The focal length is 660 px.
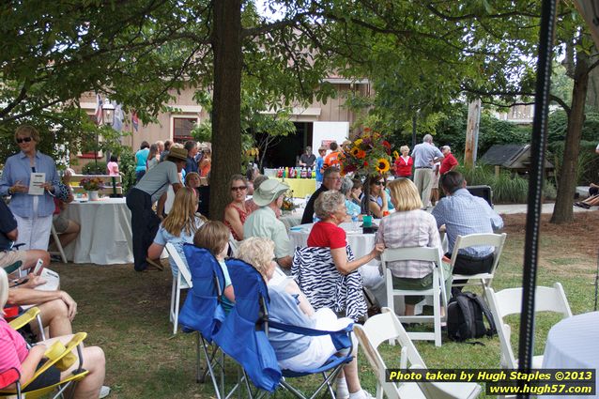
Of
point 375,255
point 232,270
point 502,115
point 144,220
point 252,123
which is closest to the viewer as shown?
point 232,270

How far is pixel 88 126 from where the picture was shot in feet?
36.9

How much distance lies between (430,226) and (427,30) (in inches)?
139

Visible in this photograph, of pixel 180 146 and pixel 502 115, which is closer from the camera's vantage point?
pixel 180 146

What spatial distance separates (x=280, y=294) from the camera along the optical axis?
154 inches

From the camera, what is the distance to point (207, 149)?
15391 millimetres

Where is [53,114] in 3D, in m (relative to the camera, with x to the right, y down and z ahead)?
(-4.04, -1.40, 10.84)

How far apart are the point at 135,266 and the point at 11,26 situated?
3896 millimetres

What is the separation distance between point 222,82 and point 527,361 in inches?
236

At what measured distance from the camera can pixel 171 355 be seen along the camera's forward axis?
5516 mm

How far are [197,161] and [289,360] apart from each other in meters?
11.1

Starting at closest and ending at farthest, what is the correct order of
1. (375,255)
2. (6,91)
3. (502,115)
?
(375,255)
(6,91)
(502,115)

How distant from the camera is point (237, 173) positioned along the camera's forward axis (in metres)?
7.24

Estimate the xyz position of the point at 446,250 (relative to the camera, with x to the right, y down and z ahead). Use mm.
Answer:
(1547, 534, 6965)

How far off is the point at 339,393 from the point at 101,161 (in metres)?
23.0

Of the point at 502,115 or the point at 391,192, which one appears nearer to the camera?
the point at 391,192

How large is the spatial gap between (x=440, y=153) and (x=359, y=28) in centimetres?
993

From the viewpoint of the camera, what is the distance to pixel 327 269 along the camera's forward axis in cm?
553

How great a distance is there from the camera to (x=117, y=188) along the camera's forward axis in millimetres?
14797

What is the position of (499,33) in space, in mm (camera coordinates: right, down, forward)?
(2518, -2088, 8312)

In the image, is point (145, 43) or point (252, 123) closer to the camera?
point (145, 43)

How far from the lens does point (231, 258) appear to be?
4.01 m

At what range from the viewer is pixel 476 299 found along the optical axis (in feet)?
19.9
